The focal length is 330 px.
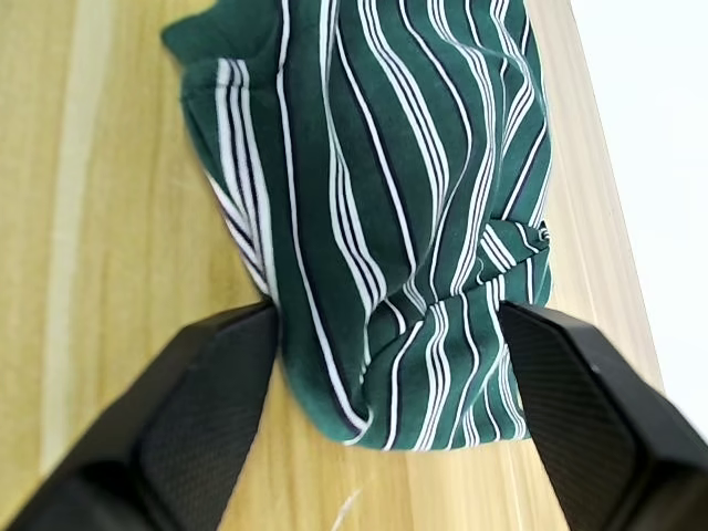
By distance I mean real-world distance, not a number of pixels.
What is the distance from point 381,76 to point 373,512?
0.170 m

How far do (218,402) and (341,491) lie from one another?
0.246 ft

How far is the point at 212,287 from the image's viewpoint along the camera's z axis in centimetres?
10.2

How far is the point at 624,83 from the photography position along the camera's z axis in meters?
0.564

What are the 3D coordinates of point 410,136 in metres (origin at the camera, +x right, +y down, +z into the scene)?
(0.020, -0.058, 0.133)

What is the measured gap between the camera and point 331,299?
0.360ft

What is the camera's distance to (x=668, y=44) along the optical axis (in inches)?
20.58

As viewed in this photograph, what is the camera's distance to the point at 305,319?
107 mm

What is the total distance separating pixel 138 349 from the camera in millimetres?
91

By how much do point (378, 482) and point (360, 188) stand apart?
4.48 inches

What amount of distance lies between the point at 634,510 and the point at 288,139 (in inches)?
4.80

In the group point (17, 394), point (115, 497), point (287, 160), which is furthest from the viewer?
point (287, 160)

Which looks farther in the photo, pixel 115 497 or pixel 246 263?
pixel 246 263

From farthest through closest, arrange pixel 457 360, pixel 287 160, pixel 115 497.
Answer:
pixel 457 360, pixel 287 160, pixel 115 497

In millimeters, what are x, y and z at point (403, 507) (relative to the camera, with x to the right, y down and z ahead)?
(18, 93, 140)

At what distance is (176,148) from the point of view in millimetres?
102

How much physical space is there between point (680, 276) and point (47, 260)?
2.433 feet

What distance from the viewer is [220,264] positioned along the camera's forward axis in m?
0.104

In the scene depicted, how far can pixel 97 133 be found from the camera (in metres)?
0.093

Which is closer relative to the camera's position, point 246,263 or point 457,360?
point 246,263

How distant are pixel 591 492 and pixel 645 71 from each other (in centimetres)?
75.7

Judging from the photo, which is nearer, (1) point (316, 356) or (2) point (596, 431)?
(2) point (596, 431)

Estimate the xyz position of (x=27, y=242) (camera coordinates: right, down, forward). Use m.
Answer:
(-0.083, -0.010, 0.082)
